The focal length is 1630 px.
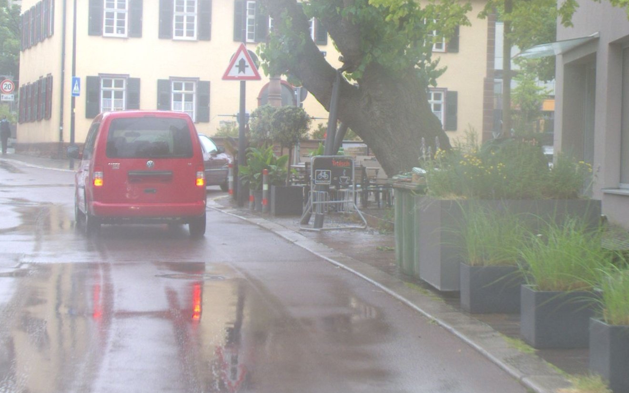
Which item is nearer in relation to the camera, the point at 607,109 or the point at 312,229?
the point at 312,229

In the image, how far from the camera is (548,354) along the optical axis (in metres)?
11.1

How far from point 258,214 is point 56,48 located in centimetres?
3739

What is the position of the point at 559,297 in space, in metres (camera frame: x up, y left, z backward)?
(-0.70, -1.70, -11.41)

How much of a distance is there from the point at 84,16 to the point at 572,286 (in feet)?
164

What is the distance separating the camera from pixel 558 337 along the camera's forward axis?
11428 mm

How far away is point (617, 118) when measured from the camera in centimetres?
2682

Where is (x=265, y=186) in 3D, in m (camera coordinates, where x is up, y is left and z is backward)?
(0.19, 0.91, -30.22)

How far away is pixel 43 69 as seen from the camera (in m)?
67.6

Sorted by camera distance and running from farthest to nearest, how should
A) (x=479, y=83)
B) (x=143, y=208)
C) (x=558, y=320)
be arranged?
(x=479, y=83)
(x=143, y=208)
(x=558, y=320)

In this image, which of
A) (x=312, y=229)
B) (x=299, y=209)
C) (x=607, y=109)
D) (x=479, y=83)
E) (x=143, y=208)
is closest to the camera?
(x=143, y=208)

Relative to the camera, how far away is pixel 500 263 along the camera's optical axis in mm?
13824

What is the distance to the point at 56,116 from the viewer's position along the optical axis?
6278 cm

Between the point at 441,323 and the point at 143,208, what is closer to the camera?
the point at 441,323

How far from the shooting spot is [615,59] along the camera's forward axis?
88.7 ft

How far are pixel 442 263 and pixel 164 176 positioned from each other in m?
7.90

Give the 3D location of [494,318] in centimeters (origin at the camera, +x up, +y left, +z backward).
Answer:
(-99, -146, -1329)

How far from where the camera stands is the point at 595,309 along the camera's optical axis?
1133 cm

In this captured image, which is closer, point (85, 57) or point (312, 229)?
point (312, 229)

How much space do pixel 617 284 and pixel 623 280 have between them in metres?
0.06

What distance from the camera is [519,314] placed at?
44.9 feet

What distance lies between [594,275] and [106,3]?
5009cm

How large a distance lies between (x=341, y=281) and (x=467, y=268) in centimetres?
249
